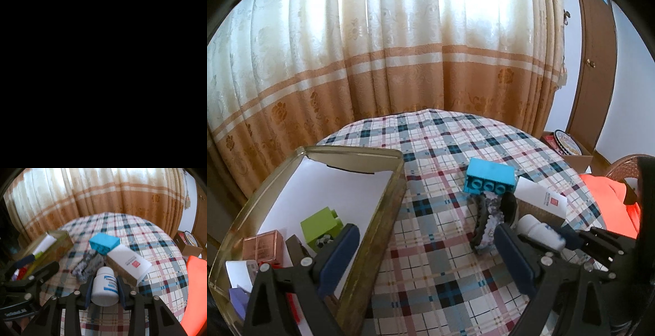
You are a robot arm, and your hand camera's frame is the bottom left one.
What's the distance between point (89, 195) and the white carton @ (127, 260) (cm)? A rough figure will do.
=> 55 cm
How far is the white carton @ (127, 260) from where the picture was taken (cm)? A rough figure will do.
=> 13 cm
Need the camera-distance difference: point (44, 301) minus point (113, 301). (in cm) A rough figure will do.
=> 4 cm
Find the real distance, not the image one, between point (113, 301) and point (92, 264). (in cm) A rough figure will do.
=> 6 cm
Tell me the distance between the camera and point (133, 204). (in cm) A rough figure will do.
=> 48 cm
What's the depth of point (118, 255) in this frame (cm)? A rough figure will do.
=> 14 cm
From the camera's point of view, is point (162, 254) or point (89, 195) farther away?
=> Point (89, 195)
Tell me how far it is between point (162, 254) and point (118, 255). (in cm) A rough figure will do.
=> 10 cm
